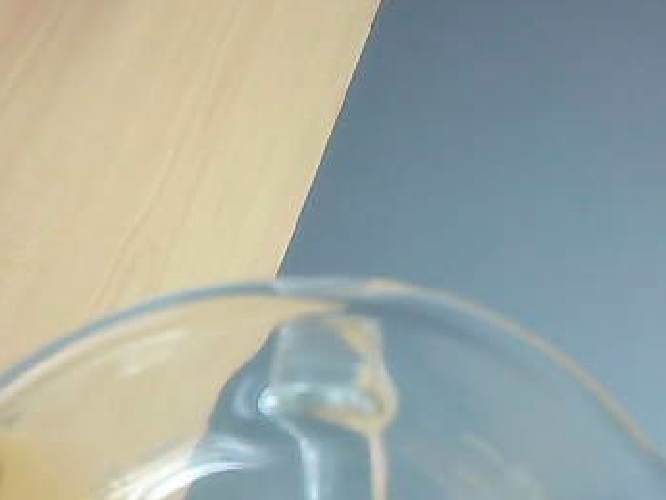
distance from camera to the spot at column 10, row 68	0.401 metres
measured depth of the spot at column 445, row 183	0.833 metres
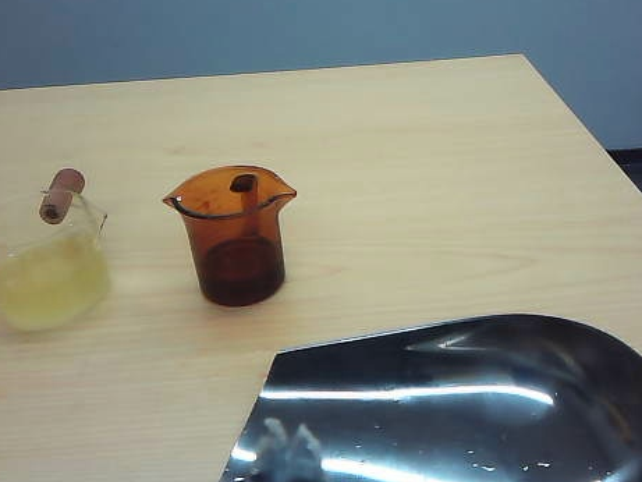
distance from camera to the spot at column 80, row 360	0.338 metres
measured depth of the spot at column 297, row 361	0.286 metres
